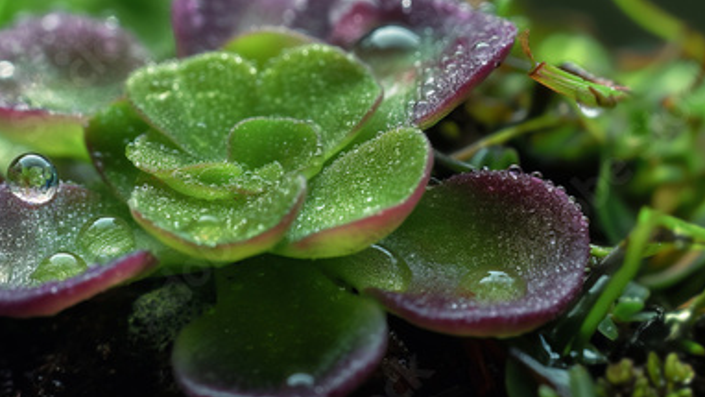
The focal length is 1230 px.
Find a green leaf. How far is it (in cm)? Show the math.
Location: (279, 342)
Edge pixels: (172, 359), (384, 325)
Apparent span = sqrt((384 - 172)^2 + (359 - 325)^2) = 215 px
Real span ≈ 1.6 cm
Distance from the camera = focal length * real span / apparent span = 1230 * 1.6 / 215 = 9.2 cm
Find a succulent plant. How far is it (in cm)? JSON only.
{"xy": [240, 181], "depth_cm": 10.0}
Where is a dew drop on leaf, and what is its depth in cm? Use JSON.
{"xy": [390, 48], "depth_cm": 11.4}
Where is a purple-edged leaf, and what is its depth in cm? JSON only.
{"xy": [34, 250], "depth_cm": 9.9}
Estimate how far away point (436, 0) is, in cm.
11.6
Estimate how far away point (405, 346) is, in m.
0.099
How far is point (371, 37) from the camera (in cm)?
11.6
